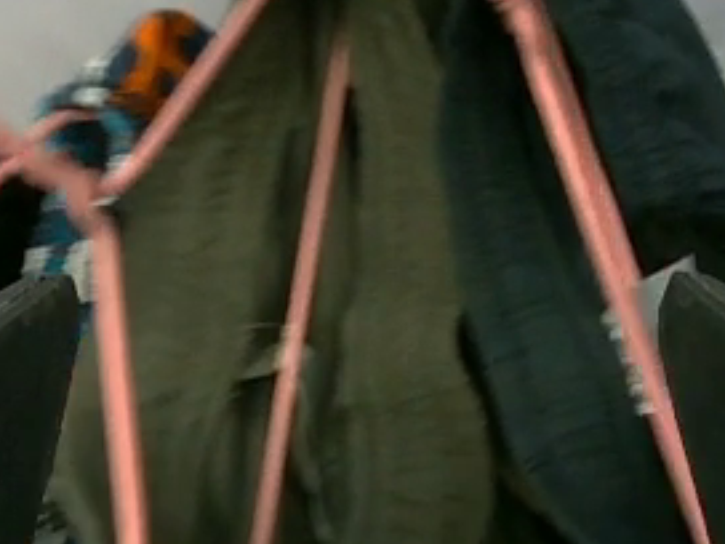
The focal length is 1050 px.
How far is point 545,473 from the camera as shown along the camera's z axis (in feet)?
0.964

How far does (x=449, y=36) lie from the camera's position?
333mm

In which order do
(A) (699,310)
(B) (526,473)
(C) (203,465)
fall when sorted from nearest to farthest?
(A) (699,310)
(B) (526,473)
(C) (203,465)

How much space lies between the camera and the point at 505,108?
341 millimetres

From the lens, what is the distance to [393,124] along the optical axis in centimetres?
36.2

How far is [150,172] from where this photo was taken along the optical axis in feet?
1.175

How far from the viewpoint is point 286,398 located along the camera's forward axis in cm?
33.8

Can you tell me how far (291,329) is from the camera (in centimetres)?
35.1

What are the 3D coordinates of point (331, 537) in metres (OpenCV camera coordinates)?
(-0.010, 0.085, 0.350)

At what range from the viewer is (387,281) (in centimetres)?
36.0

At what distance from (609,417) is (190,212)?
0.156m

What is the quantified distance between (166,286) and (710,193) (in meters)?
0.188

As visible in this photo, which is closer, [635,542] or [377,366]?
[635,542]

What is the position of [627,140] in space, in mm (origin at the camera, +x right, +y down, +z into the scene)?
(86, -43, 337)

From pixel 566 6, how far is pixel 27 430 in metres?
0.240

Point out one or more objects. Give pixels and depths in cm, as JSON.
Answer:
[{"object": "olive shorts", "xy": [310, 420], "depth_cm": 36.2}, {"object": "navy shorts", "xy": [665, 94], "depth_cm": 36.0}]

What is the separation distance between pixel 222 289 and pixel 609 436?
13.5 centimetres

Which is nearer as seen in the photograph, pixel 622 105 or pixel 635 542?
pixel 635 542
